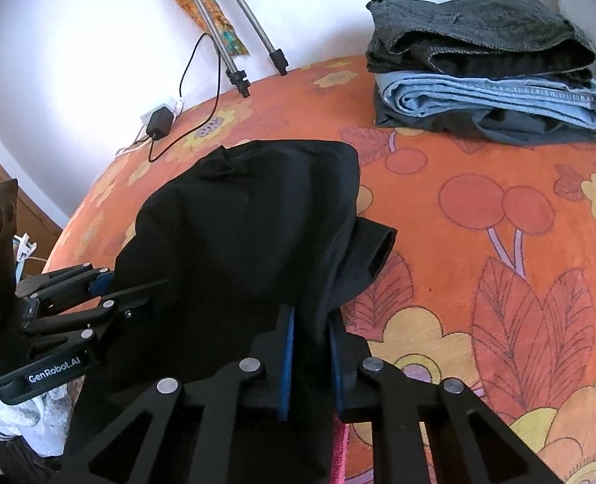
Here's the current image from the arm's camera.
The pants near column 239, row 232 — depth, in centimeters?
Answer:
The depth is 14.9 centimetres.
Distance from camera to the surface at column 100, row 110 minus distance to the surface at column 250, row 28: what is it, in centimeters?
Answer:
21.5 centimetres farther.
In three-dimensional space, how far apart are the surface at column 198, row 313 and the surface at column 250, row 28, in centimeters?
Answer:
About 48.4 centimetres, straight-line.
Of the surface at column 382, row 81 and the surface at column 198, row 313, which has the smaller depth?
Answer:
The surface at column 198, row 313 is closer to the camera.
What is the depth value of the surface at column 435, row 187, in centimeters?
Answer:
15.6 centimetres.
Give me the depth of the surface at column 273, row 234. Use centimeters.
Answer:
The camera is 14.2 centimetres from the surface at column 273, row 234.
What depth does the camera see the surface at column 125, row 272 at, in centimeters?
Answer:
Its depth is about 15.3 centimetres.
